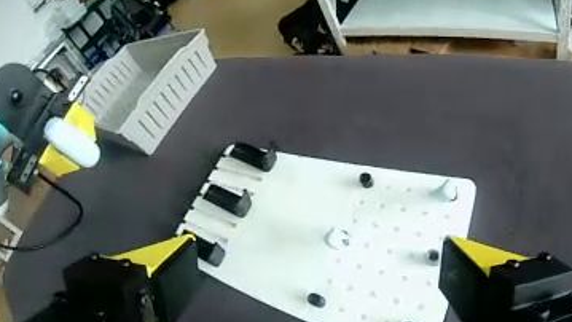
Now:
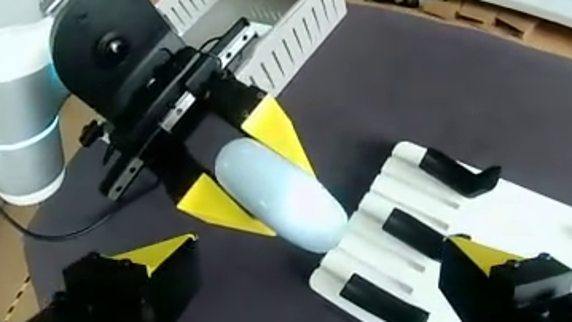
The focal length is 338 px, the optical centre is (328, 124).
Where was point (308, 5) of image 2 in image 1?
[176, 65]
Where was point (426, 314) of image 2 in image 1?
[215, 247]
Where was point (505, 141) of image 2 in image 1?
[306, 129]
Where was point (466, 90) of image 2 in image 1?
[283, 101]
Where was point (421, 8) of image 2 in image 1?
[339, 54]
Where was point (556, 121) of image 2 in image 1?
[352, 105]
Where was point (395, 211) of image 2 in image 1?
[210, 186]
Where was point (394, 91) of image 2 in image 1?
[235, 115]
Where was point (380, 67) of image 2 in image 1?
[229, 100]
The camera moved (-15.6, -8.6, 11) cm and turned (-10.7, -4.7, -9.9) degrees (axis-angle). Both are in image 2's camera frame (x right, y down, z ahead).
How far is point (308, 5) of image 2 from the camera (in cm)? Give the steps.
In image 1: (176, 65)
Lens distortion: too large to triangulate
Depth by eye ~ 38.8 cm
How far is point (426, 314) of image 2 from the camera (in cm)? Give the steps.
In image 1: (215, 247)
Lens distortion: too large to triangulate
Depth by eye ~ 19.0 cm
